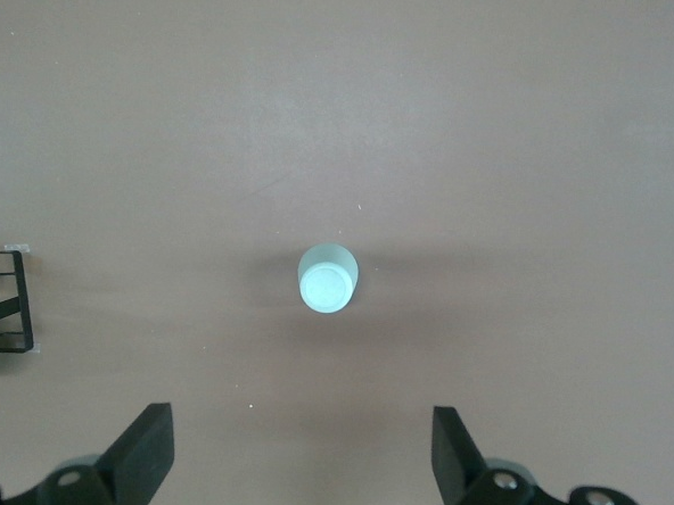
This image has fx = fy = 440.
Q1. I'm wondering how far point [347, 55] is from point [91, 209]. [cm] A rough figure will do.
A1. Around 36 cm.

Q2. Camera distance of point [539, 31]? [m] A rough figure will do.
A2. 0.51 m or so.

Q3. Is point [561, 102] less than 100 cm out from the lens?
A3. yes

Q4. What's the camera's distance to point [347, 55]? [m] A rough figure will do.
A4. Its depth is about 0.51 m.

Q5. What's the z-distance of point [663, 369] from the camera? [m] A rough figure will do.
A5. Estimated at 0.57 m.

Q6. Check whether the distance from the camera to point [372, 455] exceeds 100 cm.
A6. no

